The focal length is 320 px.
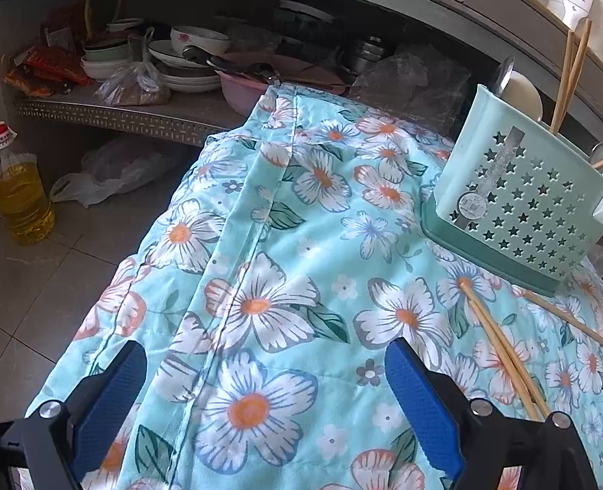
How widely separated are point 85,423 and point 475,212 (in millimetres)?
290

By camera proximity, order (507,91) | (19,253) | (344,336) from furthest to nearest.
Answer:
(19,253) → (507,91) → (344,336)

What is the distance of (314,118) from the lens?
0.372 meters

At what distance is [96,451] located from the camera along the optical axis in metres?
0.057

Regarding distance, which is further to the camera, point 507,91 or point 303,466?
point 507,91

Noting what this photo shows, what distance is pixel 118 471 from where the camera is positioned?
102 millimetres

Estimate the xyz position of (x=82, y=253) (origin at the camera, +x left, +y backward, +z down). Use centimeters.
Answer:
(57.2, -70.1, 1.7)

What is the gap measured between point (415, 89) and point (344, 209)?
1.465ft

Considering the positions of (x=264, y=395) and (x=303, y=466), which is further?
(x=264, y=395)

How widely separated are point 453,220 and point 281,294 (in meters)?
0.172

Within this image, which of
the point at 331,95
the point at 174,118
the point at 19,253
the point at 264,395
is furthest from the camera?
the point at 19,253

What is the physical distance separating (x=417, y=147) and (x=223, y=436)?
34.4 centimetres

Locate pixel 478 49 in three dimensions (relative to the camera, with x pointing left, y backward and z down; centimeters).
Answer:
(-27.1, -35.8, -28.8)

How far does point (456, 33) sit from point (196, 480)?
548mm

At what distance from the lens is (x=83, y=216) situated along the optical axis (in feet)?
2.540

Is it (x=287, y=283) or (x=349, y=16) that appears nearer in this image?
(x=287, y=283)

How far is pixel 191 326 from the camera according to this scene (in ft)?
0.559

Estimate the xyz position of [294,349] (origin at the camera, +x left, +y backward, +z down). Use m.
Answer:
(0.003, -0.172, 0.058)

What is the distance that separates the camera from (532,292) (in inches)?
10.32

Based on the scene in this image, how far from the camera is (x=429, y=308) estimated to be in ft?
0.704

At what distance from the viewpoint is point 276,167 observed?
0.803ft

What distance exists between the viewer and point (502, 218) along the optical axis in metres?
0.239

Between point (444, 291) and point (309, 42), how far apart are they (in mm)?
741
